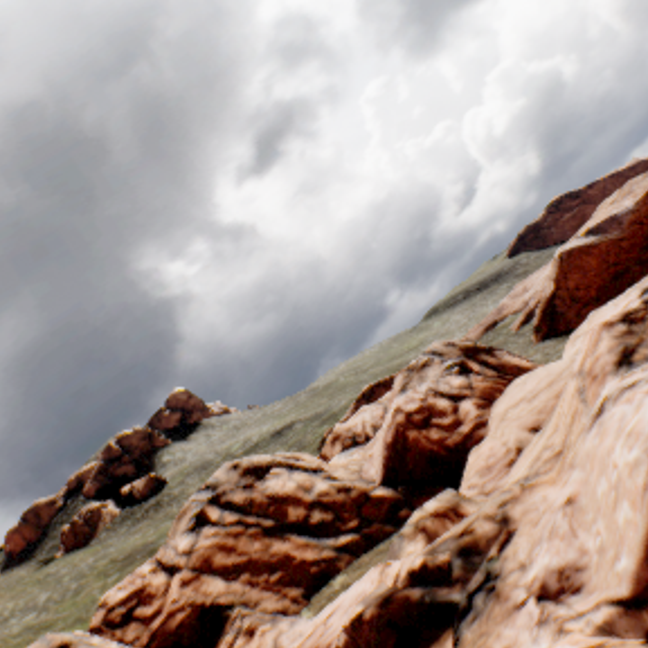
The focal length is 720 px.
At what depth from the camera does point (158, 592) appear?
128ft

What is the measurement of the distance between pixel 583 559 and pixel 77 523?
72155mm

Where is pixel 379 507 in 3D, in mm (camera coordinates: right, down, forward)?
(2782, 8986, 40168)

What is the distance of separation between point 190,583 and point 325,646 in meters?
12.2

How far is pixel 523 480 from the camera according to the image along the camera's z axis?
1078 inches

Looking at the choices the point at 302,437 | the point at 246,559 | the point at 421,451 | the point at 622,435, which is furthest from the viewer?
the point at 302,437

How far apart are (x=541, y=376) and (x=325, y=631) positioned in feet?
61.5

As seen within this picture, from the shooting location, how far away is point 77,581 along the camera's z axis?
67552 mm

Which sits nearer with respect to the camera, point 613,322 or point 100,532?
point 613,322

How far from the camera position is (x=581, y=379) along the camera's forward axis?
2656cm

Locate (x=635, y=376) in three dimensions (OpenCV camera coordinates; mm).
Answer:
(9248, 1326, 22505)

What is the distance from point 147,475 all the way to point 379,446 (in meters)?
44.7

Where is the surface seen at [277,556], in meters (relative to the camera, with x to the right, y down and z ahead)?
(-2.36, 10.97, 38.59)

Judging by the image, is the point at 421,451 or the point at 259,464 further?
the point at 259,464

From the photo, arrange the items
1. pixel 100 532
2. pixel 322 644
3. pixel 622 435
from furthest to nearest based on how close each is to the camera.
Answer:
pixel 100 532 → pixel 322 644 → pixel 622 435

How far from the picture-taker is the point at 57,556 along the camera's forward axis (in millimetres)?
81732

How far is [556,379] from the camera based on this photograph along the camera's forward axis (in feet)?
130

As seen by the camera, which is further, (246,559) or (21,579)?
(21,579)

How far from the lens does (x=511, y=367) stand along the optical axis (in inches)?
1889

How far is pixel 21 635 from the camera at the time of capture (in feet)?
191

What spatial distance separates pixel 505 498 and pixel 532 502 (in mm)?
1367

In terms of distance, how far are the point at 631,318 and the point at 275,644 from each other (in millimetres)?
18751

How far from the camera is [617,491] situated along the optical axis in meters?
19.8
